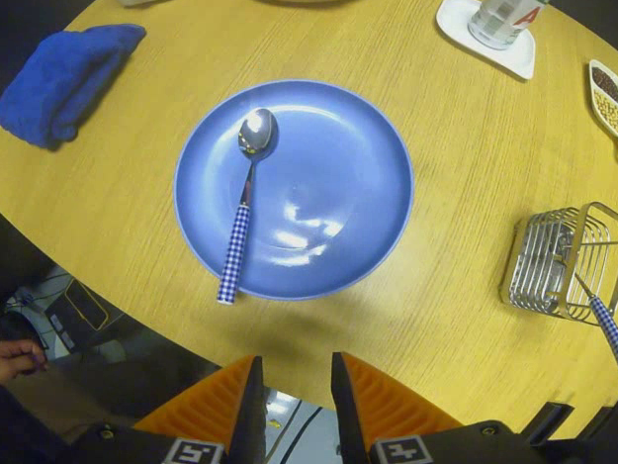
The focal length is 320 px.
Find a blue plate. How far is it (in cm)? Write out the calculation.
Location: (334, 187)
Edge pixels: (174, 189), (412, 189)
Apparent span = 412 − 174 = 238 px
Real span ≈ 20.5 cm
Depth = focal length × real span ÷ apparent span = 320 × 20.5 ÷ 238 = 27.6 cm
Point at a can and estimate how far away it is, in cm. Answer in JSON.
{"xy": [492, 21], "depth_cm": 24.5}
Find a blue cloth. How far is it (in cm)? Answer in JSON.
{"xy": [61, 80], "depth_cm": 25.1}
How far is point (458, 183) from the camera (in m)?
0.282
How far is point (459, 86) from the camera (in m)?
0.292
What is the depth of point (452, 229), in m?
0.279
